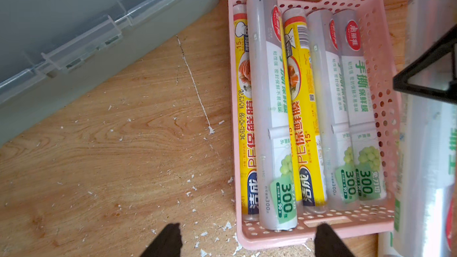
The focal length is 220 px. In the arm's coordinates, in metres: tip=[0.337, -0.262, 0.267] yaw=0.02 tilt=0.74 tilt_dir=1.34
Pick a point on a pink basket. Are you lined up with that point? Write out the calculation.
Pink basket: at (370, 219)
Where the gripper would land if lowered straight down: (208, 186)
Offset right in the image ≈ 0.206 m
Offset up in the image ≈ -0.038 m
Image right, in the arm's axes = (cos(yaw), sin(yaw)) = (cos(0.02), sin(0.02)) = (1.000, 0.020)
Image up, in the arm's axes = (-sin(yaw), cos(yaw)) = (-0.020, 1.000)
Move = offset right × image right + offset up × image up = 0.206 × (1.000, 0.020) + (-0.038) × (-0.020, 1.000) = (0.207, -0.034) m
New position = tip + move = (0.337, -0.262) + (0.207, -0.034) = (0.544, -0.296) m
Length of the move = √(0.207² + (-0.034)²) = 0.210 m
Lined up (within 0.02 m)? 0.210 ≥ 0.02, so no
